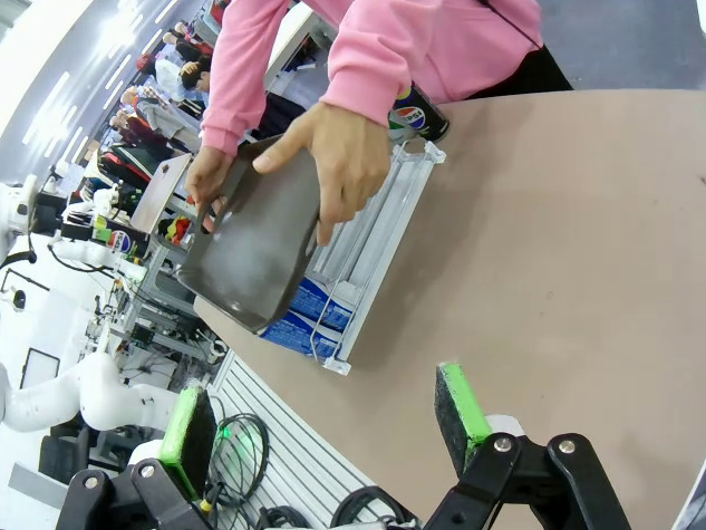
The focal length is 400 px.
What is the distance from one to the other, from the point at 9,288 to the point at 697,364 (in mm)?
3026

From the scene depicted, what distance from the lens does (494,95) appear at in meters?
0.69

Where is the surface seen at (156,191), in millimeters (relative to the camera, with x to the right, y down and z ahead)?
(-1330, -505, 2506)

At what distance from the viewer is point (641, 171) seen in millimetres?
375

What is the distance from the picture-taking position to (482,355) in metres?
0.44

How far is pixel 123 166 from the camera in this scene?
3650 millimetres

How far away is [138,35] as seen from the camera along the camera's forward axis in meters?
3.87

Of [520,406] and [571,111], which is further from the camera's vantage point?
[571,111]

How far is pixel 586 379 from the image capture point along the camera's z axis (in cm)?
34.0

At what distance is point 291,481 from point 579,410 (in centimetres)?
62.9

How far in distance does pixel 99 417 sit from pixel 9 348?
6.470ft

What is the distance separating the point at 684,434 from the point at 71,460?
11.898ft

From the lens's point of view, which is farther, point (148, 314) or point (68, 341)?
point (148, 314)

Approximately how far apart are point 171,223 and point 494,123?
4.16m

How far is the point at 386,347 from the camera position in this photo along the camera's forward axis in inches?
21.46

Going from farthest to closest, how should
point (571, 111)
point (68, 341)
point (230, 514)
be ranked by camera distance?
point (68, 341) → point (230, 514) → point (571, 111)

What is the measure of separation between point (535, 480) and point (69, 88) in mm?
5327

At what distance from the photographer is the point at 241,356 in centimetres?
80.4

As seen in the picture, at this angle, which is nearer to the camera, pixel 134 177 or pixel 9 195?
pixel 9 195

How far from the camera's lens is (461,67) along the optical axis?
0.63 meters

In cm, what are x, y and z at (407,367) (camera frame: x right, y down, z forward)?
(7.0, 13.1, 50.4)

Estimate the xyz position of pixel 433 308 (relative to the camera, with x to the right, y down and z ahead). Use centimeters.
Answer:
(10.4, 5.6, 51.9)

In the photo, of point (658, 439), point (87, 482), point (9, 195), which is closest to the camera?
point (87, 482)
